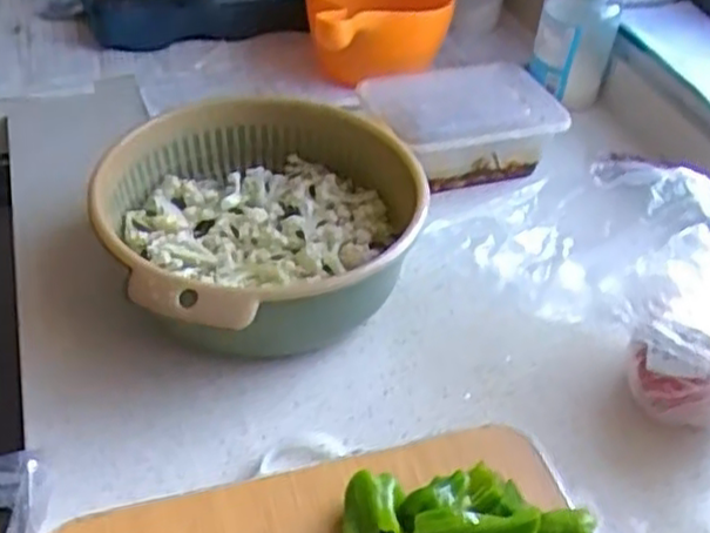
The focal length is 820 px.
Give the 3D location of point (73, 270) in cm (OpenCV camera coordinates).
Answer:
(-20.7, 0.3, 60.4)

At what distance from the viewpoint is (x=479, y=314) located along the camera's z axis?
23.91 inches

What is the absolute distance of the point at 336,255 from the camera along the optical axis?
599 mm

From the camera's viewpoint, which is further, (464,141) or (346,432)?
(464,141)

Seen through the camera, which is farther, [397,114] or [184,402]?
[397,114]

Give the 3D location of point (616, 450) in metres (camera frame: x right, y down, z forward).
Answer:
(0.169, 0.119, 0.528)

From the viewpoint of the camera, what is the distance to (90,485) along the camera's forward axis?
485mm

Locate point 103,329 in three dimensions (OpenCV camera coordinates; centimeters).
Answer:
(-17.7, 4.4, 58.1)

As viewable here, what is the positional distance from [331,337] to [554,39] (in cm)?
43.5

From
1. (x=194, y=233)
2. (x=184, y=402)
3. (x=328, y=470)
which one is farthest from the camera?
(x=194, y=233)

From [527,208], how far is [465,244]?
0.07 m

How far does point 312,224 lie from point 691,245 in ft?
0.88

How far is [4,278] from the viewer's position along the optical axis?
872 millimetres

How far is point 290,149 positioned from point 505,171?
195 millimetres

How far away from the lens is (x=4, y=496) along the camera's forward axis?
0.46 metres

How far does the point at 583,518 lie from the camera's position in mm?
438

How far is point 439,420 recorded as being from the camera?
0.54 m

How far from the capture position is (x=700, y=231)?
53.1cm

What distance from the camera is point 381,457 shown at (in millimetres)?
494

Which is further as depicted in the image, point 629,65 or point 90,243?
point 629,65

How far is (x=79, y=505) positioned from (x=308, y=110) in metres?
0.36

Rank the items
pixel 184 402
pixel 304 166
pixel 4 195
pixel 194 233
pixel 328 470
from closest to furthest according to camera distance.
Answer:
pixel 328 470, pixel 184 402, pixel 194 233, pixel 304 166, pixel 4 195
